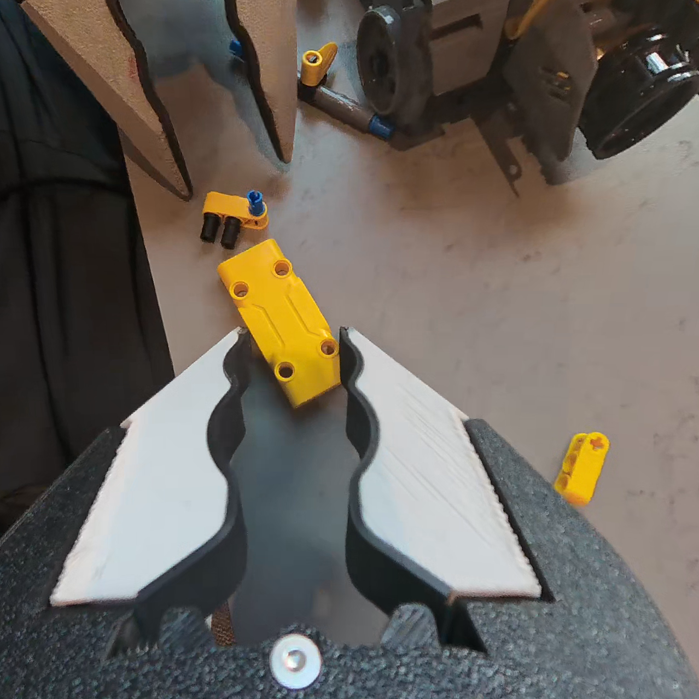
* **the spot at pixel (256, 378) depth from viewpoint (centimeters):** 15
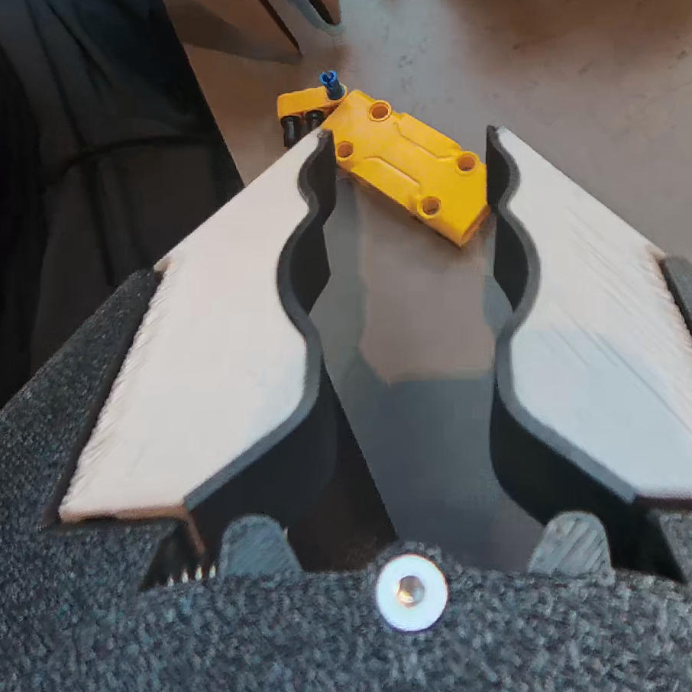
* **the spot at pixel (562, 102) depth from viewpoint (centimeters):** 16
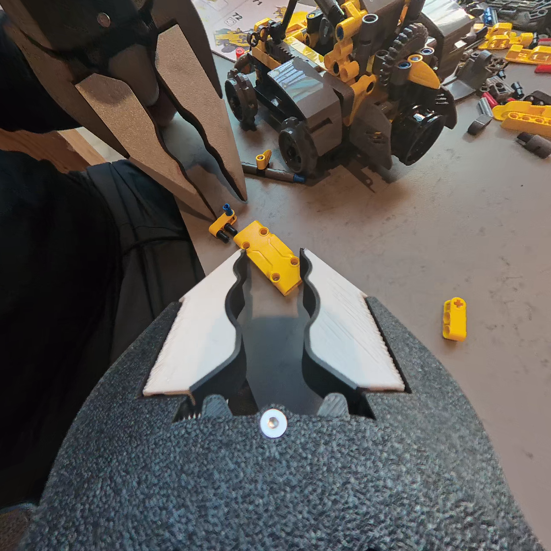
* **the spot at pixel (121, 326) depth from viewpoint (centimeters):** 25
